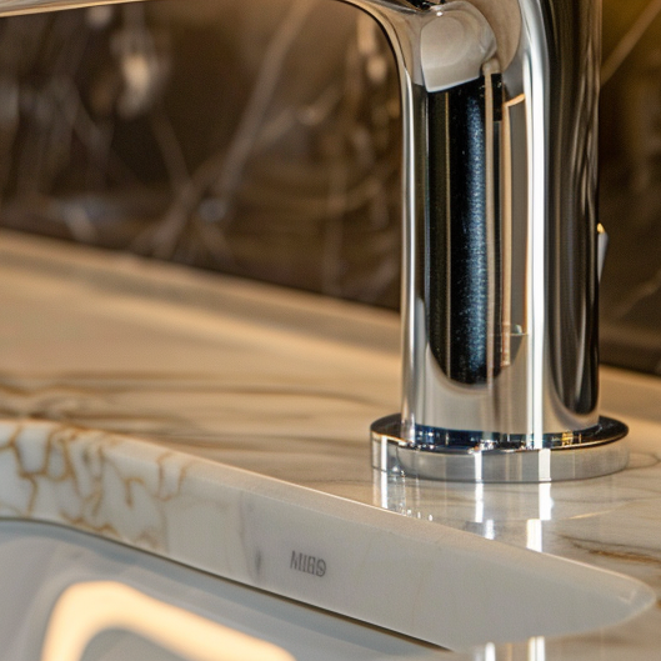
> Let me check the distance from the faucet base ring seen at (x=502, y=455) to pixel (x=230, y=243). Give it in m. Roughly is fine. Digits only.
0.26
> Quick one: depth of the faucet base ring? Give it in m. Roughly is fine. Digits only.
0.66
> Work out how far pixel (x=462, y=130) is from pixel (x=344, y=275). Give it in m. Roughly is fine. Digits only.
0.22
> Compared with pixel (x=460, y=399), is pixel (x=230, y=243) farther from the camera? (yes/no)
Yes.
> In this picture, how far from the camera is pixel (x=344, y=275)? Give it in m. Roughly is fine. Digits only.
0.88
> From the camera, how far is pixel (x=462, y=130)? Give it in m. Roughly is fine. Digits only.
0.67
